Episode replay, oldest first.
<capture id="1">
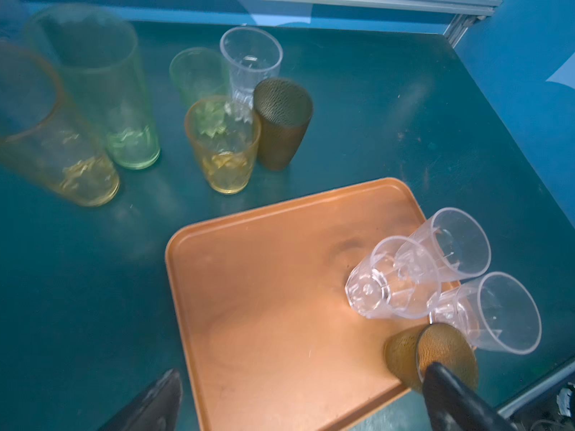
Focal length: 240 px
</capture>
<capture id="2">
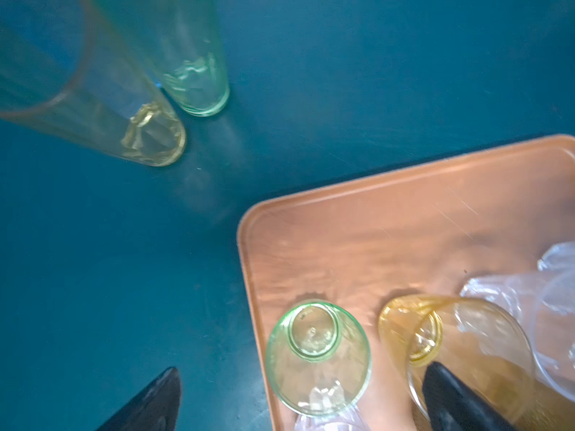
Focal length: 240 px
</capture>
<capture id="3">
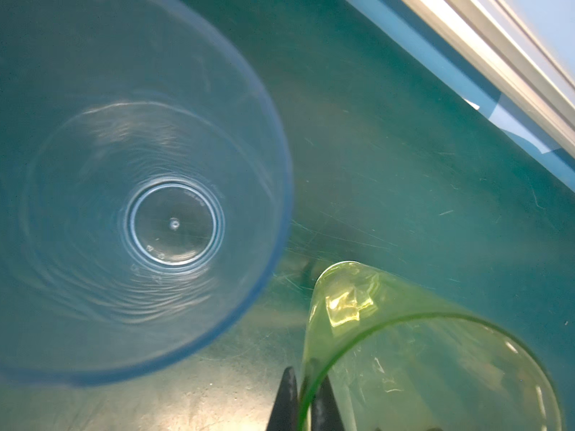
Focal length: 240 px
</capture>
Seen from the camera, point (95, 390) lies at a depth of 159 mm.
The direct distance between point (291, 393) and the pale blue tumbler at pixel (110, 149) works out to 185 mm.
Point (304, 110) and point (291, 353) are 202 mm apart.
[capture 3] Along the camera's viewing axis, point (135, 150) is 180 mm out.
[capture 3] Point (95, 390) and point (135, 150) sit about 154 mm from each other.
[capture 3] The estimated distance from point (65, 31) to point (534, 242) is 544 mm.
